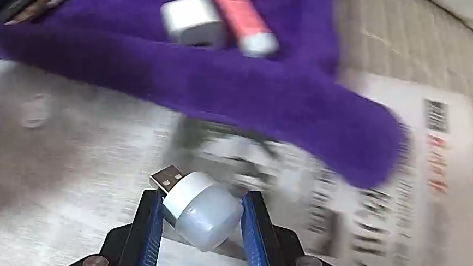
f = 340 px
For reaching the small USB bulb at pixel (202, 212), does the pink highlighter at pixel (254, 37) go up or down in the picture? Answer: Down
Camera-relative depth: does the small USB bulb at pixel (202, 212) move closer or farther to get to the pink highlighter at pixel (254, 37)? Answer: Farther
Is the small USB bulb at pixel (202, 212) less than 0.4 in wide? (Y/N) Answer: N
